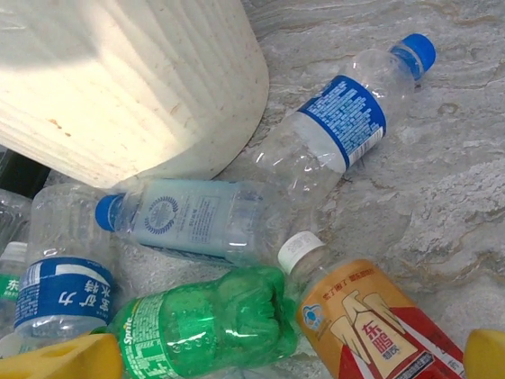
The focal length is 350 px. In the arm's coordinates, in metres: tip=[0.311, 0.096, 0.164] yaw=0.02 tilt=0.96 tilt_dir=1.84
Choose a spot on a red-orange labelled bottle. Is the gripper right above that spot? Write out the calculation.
Red-orange labelled bottle: at (387, 351)
Where the gripper would land: (357, 369)
Error right in the picture ≈ 0.015 m
Error up in the picture ≈ 0.007 m
Picture right, in the arm's axes = (cos(yaw), sin(yaw)) = (cos(0.02), sin(0.02)) = (1.000, 0.020)
Picture up, in the arm's axes = (-sin(yaw), cos(yaw)) = (-0.020, 1.000)
Move = error right × picture right + error up × picture up = 0.015 × (1.000, 0.020) + 0.007 × (-0.020, 1.000) = (0.015, 0.007) m
Target = tip + move = (0.311, 0.096) + (0.015, 0.007) = (0.326, 0.103) m
Length of the move = √(0.015² + 0.007²) = 0.017 m
Lined up (within 0.02 m)? 0.017 < 0.02, so yes
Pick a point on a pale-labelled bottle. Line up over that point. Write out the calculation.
Pale-labelled bottle: at (193, 221)
Where the gripper would land: (357, 369)
Error right in the picture ≈ -0.098 m
Error up in the picture ≈ 0.096 m
Picture right, in the arm's axes = (cos(yaw), sin(yaw)) = (cos(0.02), sin(0.02)) = (1.000, 0.020)
Picture up, in the arm's axes = (-sin(yaw), cos(yaw)) = (-0.020, 1.000)
Move = error right × picture right + error up × picture up = -0.098 × (1.000, 0.020) + 0.096 × (-0.020, 1.000) = (-0.100, 0.094) m
Target = tip + move = (0.311, 0.096) + (-0.100, 0.094) = (0.211, 0.190) m
Length of the move = √((-0.100)² + 0.094²) = 0.137 m
Lined up to begin with (within 0.02 m)? 0.137 ≥ 0.02, so no
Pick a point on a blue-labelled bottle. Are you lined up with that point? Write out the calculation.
Blue-labelled bottle: at (58, 284)
Where the gripper would land: (357, 369)
Error right in the picture ≈ -0.211 m
Error up in the picture ≈ 0.065 m
Picture right, in the arm's axes = (cos(yaw), sin(yaw)) = (cos(0.02), sin(0.02)) = (1.000, 0.020)
Picture up, in the arm's axes = (-sin(yaw), cos(yaw)) = (-0.020, 1.000)
Move = error right × picture right + error up × picture up = -0.211 × (1.000, 0.020) + 0.065 × (-0.020, 1.000) = (-0.212, 0.061) m
Target = tip + move = (0.311, 0.096) + (-0.212, 0.061) = (0.099, 0.157) m
Length of the move = √((-0.212)² + 0.061²) = 0.221 m
Lined up (within 0.02 m)? 0.221 ≥ 0.02, so no
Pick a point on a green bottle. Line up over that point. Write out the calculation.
Green bottle: at (211, 329)
Where the gripper would land: (357, 369)
Error right in the picture ≈ -0.083 m
Error up in the picture ≈ 0.026 m
Picture right, in the arm's axes = (cos(yaw), sin(yaw)) = (cos(0.02), sin(0.02)) = (1.000, 0.020)
Picture up, in the arm's axes = (-sin(yaw), cos(yaw)) = (-0.020, 1.000)
Move = error right × picture right + error up × picture up = -0.083 × (1.000, 0.020) + 0.026 × (-0.020, 1.000) = (-0.084, 0.024) m
Target = tip + move = (0.311, 0.096) + (-0.084, 0.024) = (0.227, 0.120) m
Length of the move = √((-0.084)² + 0.024²) = 0.087 m
Lined up to begin with (within 0.02 m)? 0.087 ≥ 0.02, so no
